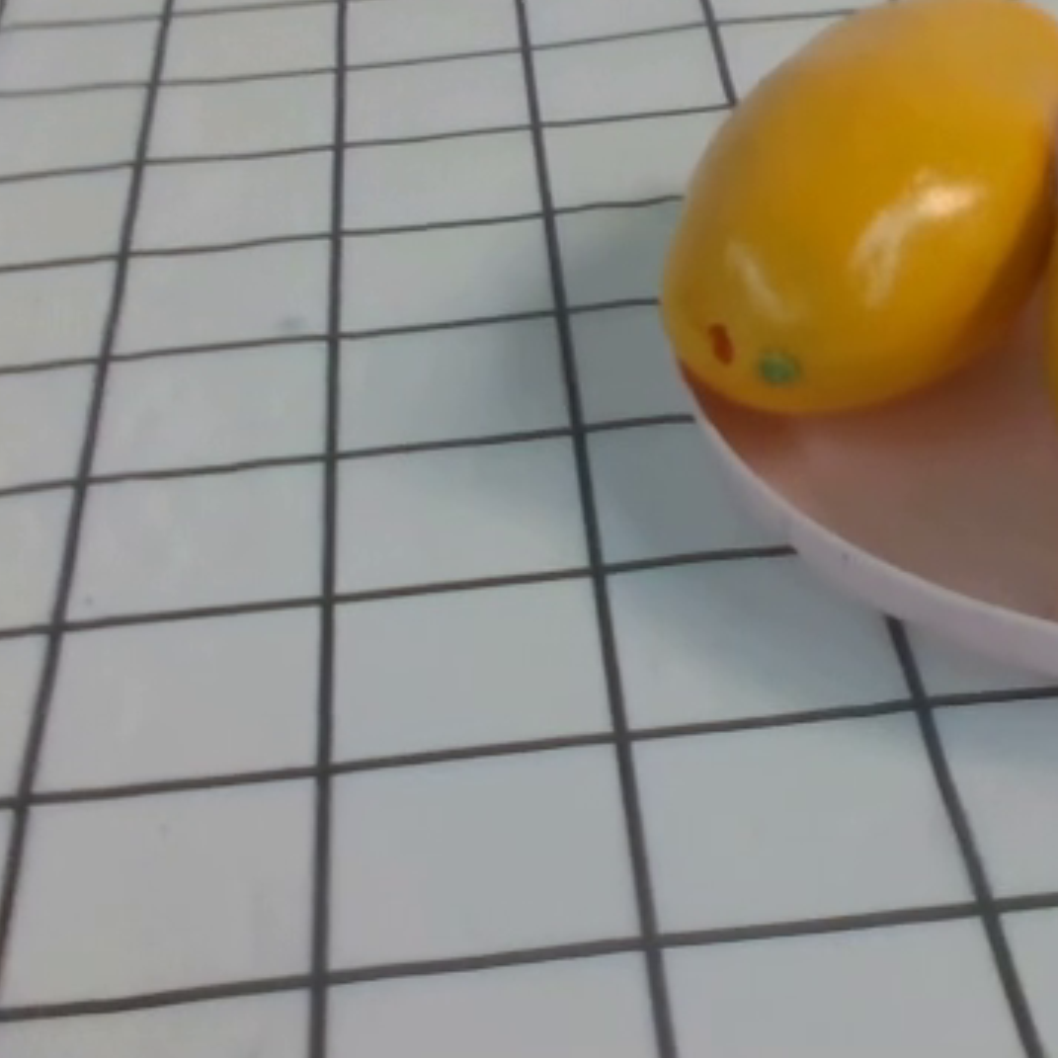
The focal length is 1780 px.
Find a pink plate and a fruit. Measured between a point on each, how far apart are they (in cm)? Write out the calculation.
Pink plate: at (940, 508), depth: about 31.8 cm
Fruit: at (860, 241), depth: about 29.7 cm
Difference in the image plane: about 4.7 cm
Depth difference = 31.8 - 29.7 = 2.1 cm
Total distance = sqrt(difference in the image plane^2 + depth difference^2) = sqrt(4.7^2 + 2.1^2) = 5.1 cm
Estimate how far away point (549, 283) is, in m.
0.39
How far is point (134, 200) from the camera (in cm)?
42.8
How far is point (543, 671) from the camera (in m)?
0.30
